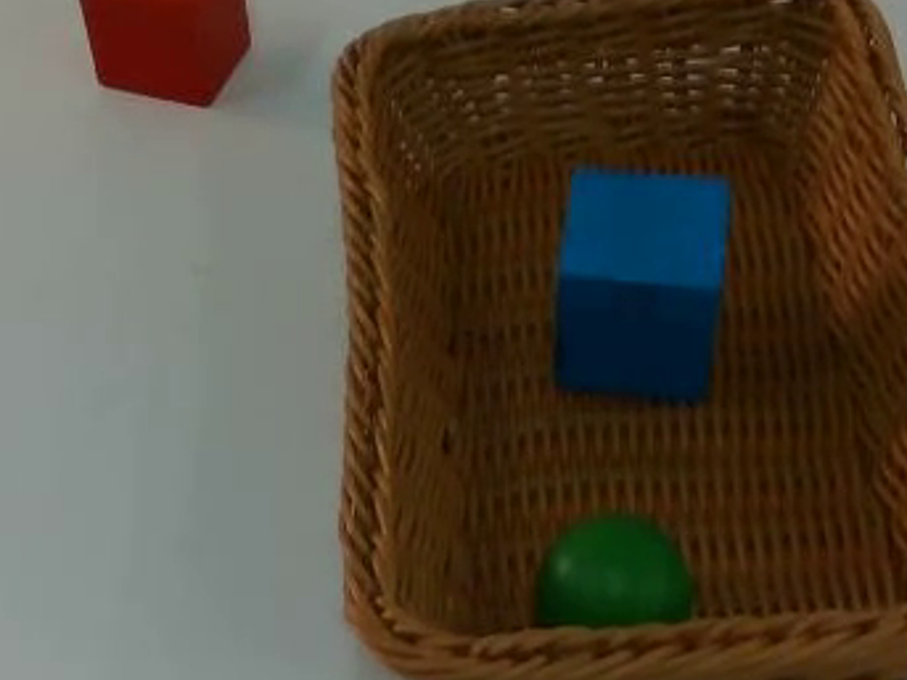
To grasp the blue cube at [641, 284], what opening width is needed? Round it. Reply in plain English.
Approximately 0.05 m.
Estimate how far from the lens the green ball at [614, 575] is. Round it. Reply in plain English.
Roughly 0.43 m from the viewpoint.
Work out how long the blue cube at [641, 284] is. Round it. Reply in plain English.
0.07 m or so.
